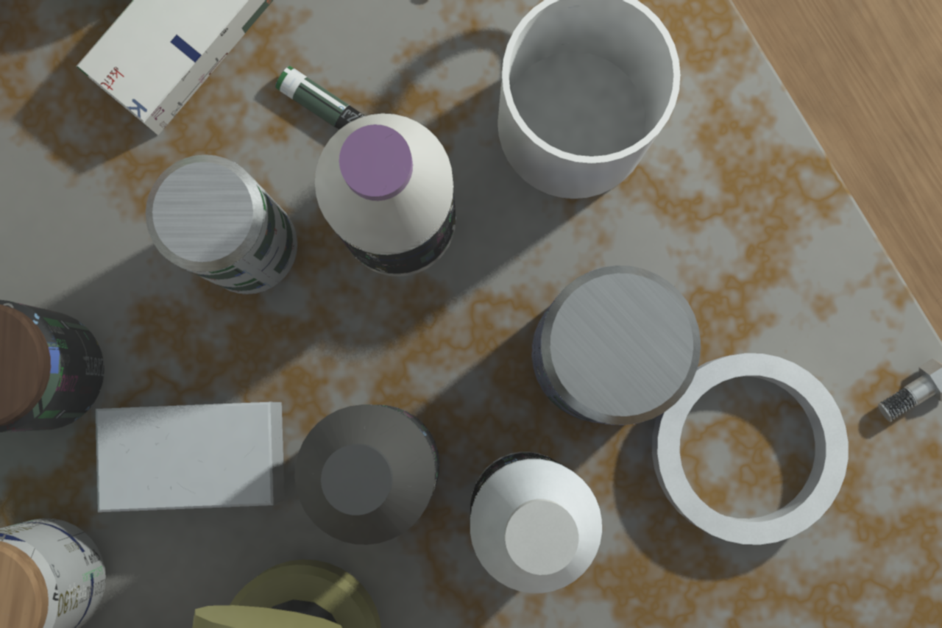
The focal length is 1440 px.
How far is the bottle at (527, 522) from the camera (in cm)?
63.8
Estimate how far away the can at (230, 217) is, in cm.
64.3
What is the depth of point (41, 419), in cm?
69.7
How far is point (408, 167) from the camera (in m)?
0.592
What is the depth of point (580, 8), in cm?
69.3
